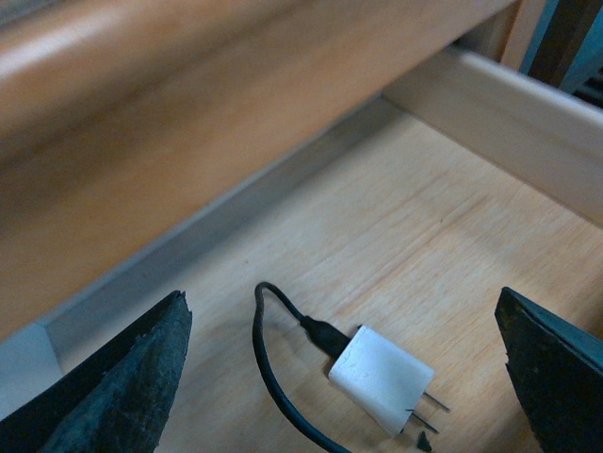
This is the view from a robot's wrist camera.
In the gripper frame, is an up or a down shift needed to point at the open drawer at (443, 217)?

Move the gripper down.

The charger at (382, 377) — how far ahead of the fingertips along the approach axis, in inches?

2.9 in or so.

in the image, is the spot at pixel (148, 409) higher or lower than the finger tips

The spot at pixel (148, 409) is lower in the image.

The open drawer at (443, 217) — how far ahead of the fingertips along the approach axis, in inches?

8.1 in or so.

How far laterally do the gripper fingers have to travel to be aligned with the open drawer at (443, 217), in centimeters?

That's 11.2 cm right.

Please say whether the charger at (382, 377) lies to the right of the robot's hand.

Yep.

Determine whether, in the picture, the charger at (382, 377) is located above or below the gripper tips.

In the picture, the charger at (382, 377) is below the gripper tips.

